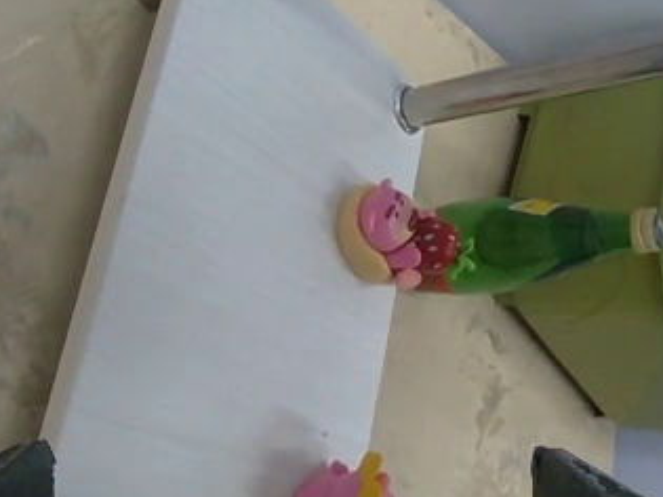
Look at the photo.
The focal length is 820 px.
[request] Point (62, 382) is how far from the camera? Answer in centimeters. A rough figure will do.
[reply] Roughly 33 cm
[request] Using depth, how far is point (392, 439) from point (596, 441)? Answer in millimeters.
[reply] Roughly 374 mm
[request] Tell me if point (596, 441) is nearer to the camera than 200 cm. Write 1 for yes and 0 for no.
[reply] 1
